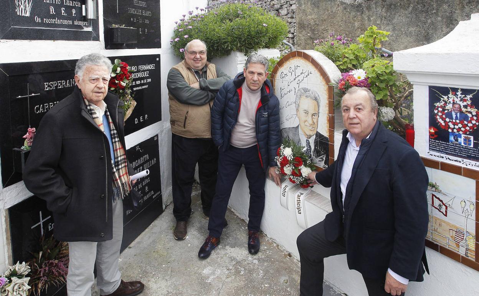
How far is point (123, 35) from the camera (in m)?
3.55
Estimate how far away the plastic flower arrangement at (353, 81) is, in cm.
293.9
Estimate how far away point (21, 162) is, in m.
2.59
